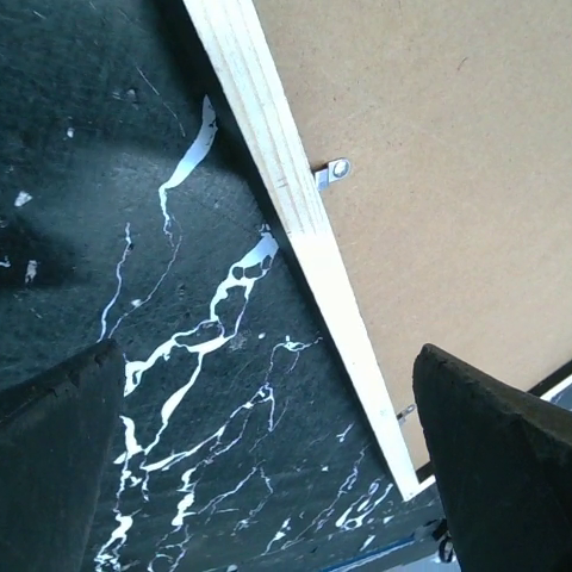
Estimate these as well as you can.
The Euclidean distance from the gripper fingertips to the brown backing board seen at x=549, y=125 is one hundred fifty-two millimetres.
